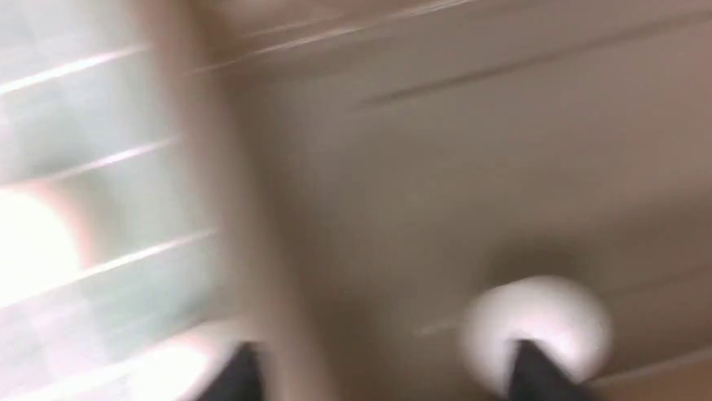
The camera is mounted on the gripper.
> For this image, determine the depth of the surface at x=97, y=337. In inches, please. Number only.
10.9
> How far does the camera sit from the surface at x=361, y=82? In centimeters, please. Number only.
29.2
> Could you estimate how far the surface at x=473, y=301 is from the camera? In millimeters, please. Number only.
283
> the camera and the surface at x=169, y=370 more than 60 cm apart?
no
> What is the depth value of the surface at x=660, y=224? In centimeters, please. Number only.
29.1
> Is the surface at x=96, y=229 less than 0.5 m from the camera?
yes
